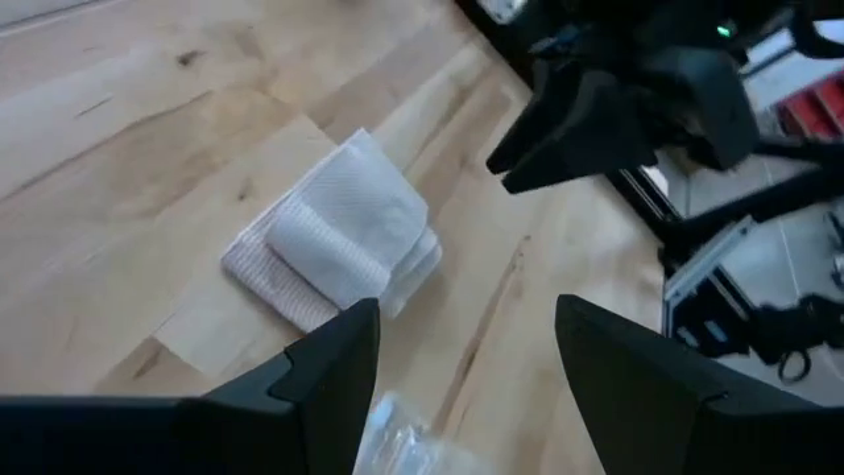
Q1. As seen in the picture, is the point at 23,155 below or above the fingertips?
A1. above

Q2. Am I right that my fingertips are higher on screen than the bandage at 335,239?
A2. no

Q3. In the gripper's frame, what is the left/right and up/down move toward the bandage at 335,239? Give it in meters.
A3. left 0.062m, down 0.028m

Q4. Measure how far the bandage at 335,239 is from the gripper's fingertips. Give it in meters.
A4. 0.150m

